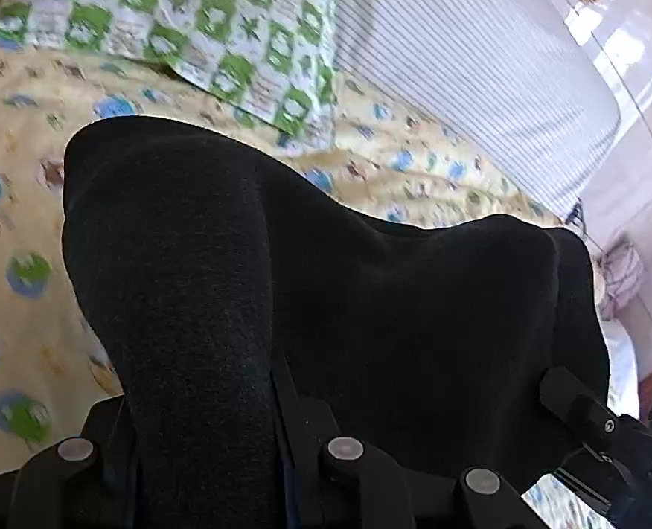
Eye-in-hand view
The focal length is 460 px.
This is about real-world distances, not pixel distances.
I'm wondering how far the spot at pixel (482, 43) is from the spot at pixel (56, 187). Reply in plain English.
That's roughly 641 millimeters.
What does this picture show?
A black garment lies in front of a gripper's dark jaws, over a yellow patterned sheet with a green-and-white printed cloth and a finely striped pillow or cloth beyond it.
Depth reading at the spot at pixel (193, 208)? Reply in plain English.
About 112 millimeters.
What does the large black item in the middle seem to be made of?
Soft fabric
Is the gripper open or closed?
It looks open
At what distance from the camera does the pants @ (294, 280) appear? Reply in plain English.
Estimated at 159 millimeters.
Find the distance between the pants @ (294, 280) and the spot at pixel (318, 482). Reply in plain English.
They're about 90 millimeters apart.
